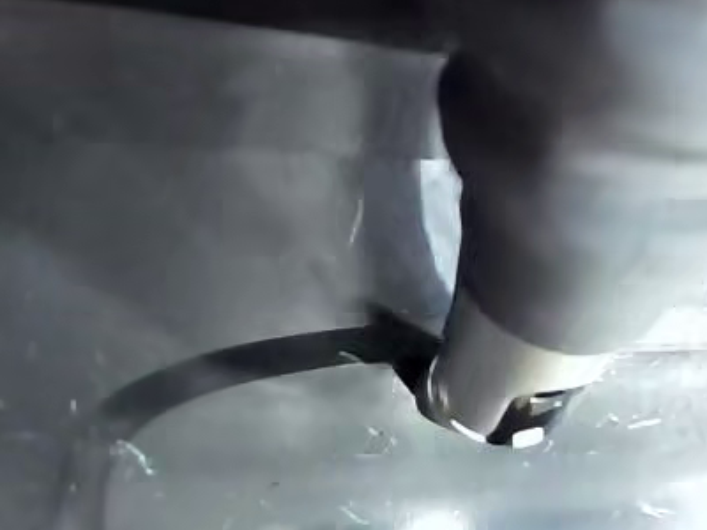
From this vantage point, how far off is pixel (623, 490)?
about 14 cm
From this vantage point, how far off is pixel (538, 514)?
about 13 cm
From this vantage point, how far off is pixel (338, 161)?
about 12 cm
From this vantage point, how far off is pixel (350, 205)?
about 12 cm
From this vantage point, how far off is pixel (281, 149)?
about 13 cm
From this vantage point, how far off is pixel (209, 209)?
about 13 cm
